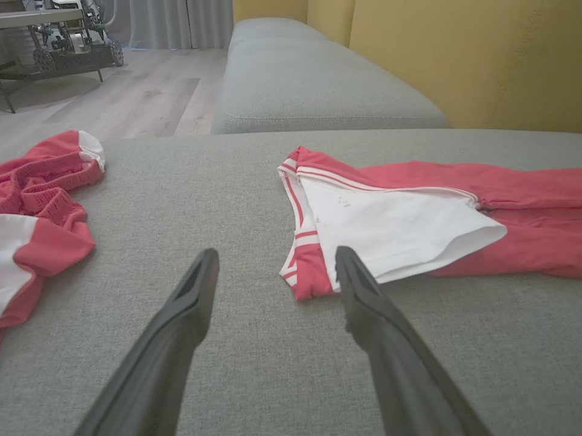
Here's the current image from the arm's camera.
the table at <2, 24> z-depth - 1317 millimeters
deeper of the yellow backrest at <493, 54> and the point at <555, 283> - the yellow backrest at <493, 54>
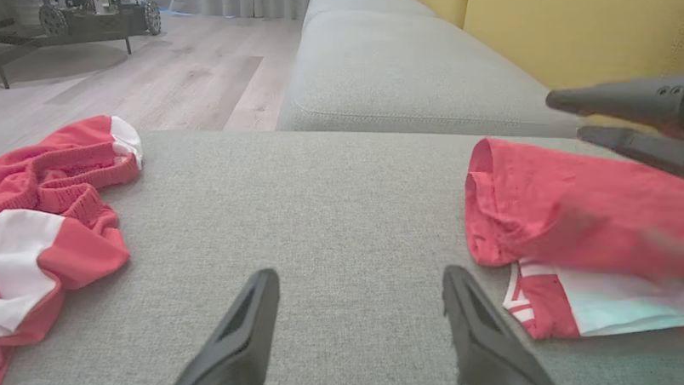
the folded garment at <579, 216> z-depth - 257 millimeters
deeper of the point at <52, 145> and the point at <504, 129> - the point at <504, 129>
